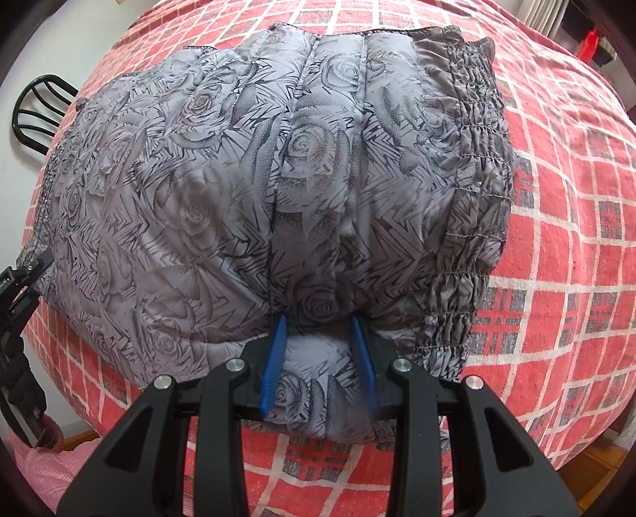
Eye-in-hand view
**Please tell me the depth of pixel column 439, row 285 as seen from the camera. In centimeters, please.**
10.6

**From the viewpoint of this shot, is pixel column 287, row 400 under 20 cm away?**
Yes.

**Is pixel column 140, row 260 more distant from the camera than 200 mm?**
No.

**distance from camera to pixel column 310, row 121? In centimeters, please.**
9.5

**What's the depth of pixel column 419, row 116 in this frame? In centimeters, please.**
9.4

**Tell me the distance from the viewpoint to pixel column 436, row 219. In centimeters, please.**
9.5

